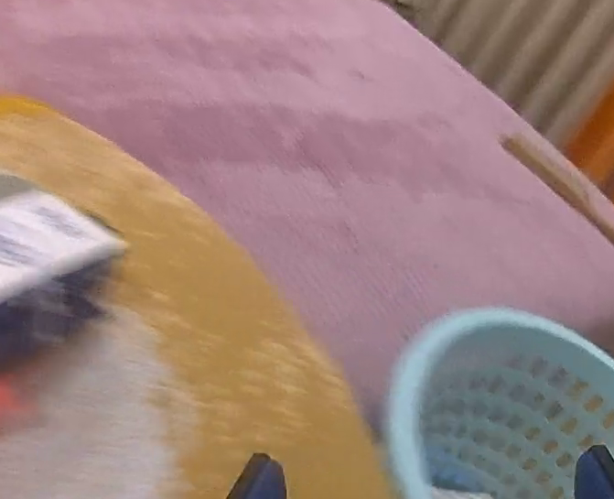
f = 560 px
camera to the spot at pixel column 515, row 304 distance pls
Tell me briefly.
About 69.7 cm.

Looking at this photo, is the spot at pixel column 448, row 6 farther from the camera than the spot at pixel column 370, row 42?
Yes.

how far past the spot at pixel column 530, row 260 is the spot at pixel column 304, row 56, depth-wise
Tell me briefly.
The spot at pixel column 304, row 56 is 28.3 cm farther back.

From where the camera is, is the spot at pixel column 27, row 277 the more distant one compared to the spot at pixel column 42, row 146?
No.

